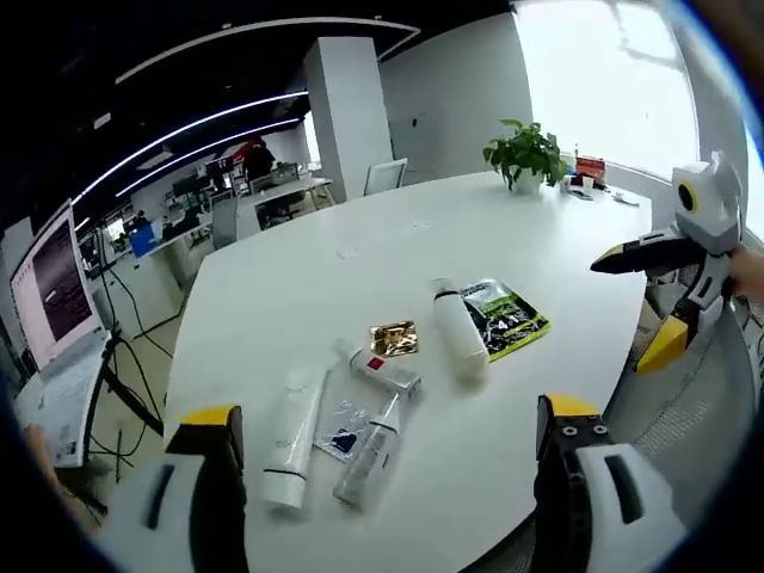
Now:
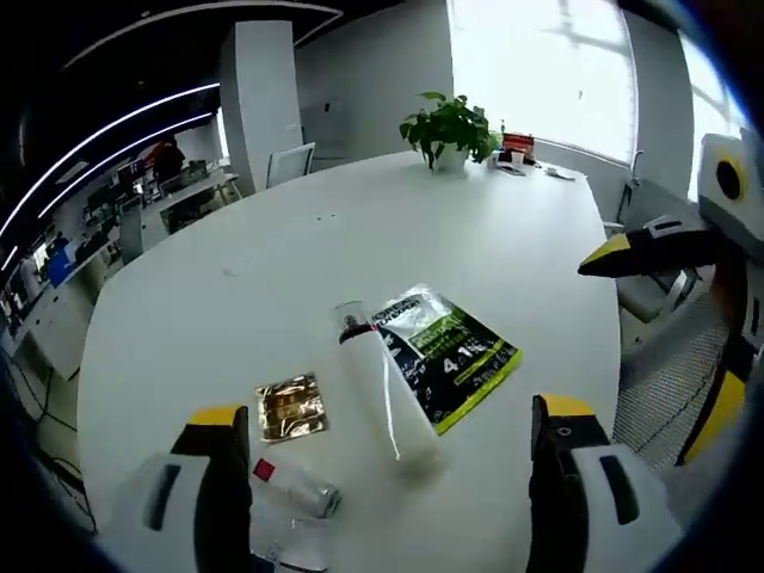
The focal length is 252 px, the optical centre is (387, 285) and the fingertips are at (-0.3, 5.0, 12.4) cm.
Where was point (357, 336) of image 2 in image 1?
[447, 295]
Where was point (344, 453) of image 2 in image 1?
[426, 366]
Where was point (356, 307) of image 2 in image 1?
[445, 282]
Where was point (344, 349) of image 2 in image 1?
[437, 303]
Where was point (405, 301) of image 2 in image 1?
[478, 285]
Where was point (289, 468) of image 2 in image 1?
[390, 365]
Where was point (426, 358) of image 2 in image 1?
[487, 318]
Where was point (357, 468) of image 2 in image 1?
[434, 376]
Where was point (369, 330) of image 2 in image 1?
[455, 293]
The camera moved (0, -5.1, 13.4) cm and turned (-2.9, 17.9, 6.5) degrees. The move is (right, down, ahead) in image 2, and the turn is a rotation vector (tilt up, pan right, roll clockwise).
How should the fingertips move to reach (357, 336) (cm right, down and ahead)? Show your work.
In image 1: (447, 295)
Lens distortion: small
Corrected for the turn = (447, 295) rotated by (2.9, -17.9, -6.5) degrees = (367, 280)
Disparity in y = 280 - 336 = -56 px
Pixels from centre = 280 - 285 = -5 px
Depth = (focal length * move down - pixels from centre * move ahead) / disparity = (252 * (-5.1) - (-5) * 13.4) / (-56) = (-1285.2 - (-67)) / (-56) = -1218.2 / (-56) = 21.8 cm
Right of the camera = (x - centre x) * depth / focal length = (357 - 387) * 21.8 / 252 = -2.6 cm
Down from the camera = (y - centre y) * depth / focal length = (336 - 285) * 21.8 / 252 = 4.4 cm
Offset = (right, down, depth) - fingertips = (-2.6, 4.4, 21.8) - (-0.3, 5.0, 12.4) = (-2.3, -0.6, 9.4) cm
If I closed now, would that point be between the fingertips? no
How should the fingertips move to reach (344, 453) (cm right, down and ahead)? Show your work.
In image 1: (426, 366)
Lens distortion: too large to triangulate
Estimated depth ≈ 16.5 cm
Right of the camera ≈ -3.4 cm
Down from the camera ≈ 13.3 cm
Offset = (right, down, depth) - fingertips = (-3.4, 13.3, 16.5) - (-0.3, 5.0, 12.4) = (-3.1, 8.3, 4.1) cm
If I closed now, would that point be between the fingertips? no
